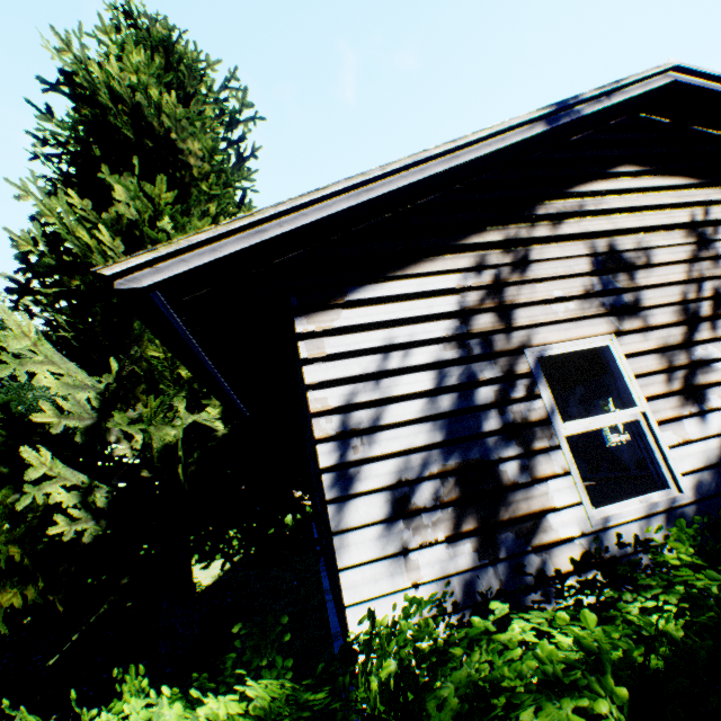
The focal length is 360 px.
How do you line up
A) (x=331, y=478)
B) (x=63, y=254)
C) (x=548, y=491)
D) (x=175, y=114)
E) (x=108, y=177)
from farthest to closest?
(x=175, y=114), (x=108, y=177), (x=63, y=254), (x=548, y=491), (x=331, y=478)

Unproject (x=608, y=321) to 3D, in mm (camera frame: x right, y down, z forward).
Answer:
(2562, -401, 3719)

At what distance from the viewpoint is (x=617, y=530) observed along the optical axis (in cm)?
299

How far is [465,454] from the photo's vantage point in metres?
3.03

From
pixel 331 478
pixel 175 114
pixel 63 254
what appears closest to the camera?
pixel 331 478

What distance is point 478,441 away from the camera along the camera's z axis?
309 cm

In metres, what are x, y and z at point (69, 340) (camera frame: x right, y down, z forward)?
(-7.04, -0.48, 8.72)

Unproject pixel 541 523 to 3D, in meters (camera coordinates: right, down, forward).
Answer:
(1.47, 1.32, 2.92)

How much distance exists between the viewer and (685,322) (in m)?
3.86

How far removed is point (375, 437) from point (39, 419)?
19.5ft

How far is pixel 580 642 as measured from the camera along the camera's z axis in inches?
48.2

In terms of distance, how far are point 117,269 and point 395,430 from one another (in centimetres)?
239

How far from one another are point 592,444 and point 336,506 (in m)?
13.4

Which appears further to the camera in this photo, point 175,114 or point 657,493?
point 175,114

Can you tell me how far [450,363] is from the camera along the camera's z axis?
3.30 m

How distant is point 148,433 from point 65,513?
2.00 m

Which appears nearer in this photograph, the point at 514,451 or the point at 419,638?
the point at 419,638

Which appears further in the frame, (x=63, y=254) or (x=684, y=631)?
(x=63, y=254)

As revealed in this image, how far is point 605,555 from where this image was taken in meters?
2.91

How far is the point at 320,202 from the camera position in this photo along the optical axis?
3055 mm

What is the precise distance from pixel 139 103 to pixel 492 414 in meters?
12.1

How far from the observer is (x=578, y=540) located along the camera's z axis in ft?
9.58

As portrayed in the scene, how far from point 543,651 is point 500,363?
2.43m
